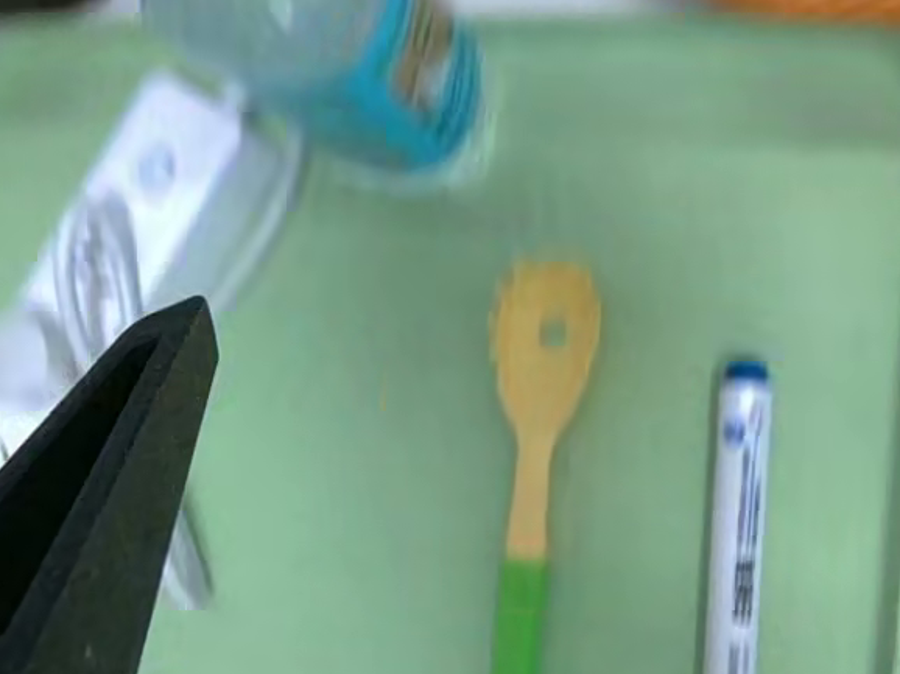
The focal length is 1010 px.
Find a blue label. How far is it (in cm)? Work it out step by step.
Location: (393, 111)
Edge pixels: (342, 151), (452, 16)
Size in the image = √((452 - 342)² + (151 - 16)²) = 174 px
True size ≈ 5.2 cm
Depth = focal length · true size / size in the image = 1010 · 5.2 / 174 = 30.2 cm
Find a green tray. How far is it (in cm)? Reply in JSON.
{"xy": [710, 165], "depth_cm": 34.0}
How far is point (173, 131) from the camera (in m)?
0.36
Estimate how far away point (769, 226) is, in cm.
33.2
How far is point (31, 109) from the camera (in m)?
0.42
